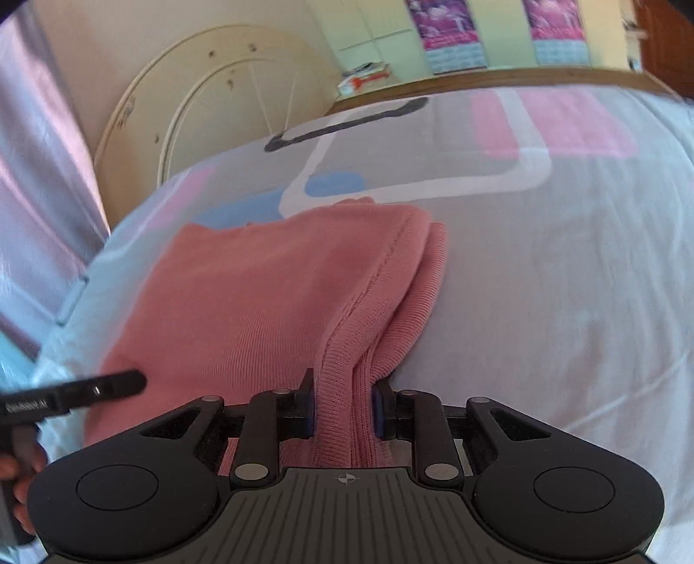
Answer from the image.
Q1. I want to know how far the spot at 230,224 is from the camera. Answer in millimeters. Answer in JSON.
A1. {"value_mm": 296}

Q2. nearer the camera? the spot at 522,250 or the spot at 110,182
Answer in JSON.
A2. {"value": "spot at 522,250"}

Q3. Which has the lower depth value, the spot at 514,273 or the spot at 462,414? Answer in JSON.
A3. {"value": "spot at 462,414"}

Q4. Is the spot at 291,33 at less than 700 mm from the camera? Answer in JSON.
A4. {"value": false}

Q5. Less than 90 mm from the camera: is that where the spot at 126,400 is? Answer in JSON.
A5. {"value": false}

